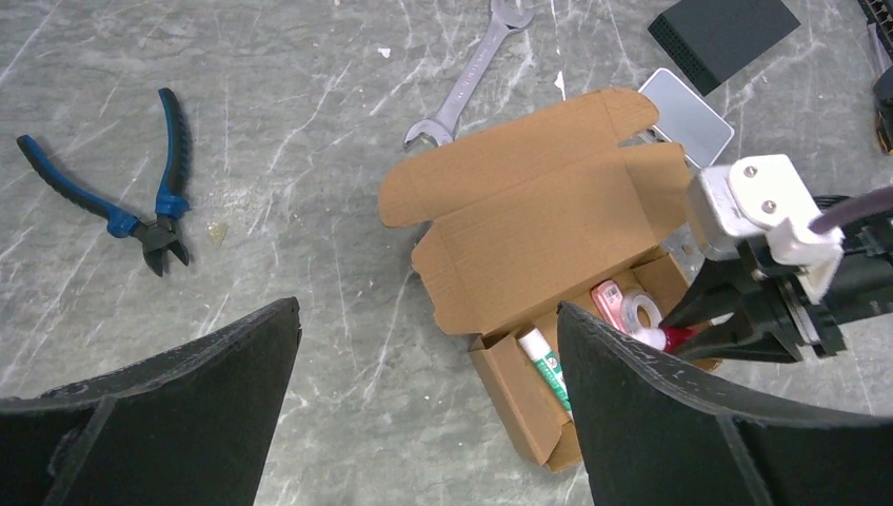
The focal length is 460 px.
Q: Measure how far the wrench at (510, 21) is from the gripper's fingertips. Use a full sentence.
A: The straight-line distance between the gripper tips and the wrench at (510, 21) is 41.1 centimetres.
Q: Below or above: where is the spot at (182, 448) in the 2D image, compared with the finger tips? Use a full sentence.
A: The spot at (182, 448) appears below the finger tips in the 2D image.
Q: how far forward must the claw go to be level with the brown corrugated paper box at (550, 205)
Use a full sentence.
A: Along the tool axis, the brown corrugated paper box at (550, 205) sits beyond the tool tip by 17.2 centimetres.
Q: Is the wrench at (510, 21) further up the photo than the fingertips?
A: Yep.
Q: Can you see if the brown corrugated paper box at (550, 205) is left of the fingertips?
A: Nope.
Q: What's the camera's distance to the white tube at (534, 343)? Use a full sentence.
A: The depth of the white tube at (534, 343) is 36.6 centimetres.
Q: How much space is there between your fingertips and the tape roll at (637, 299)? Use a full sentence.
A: The separation between the fingertips and the tape roll at (637, 299) measures 30.4 centimetres.
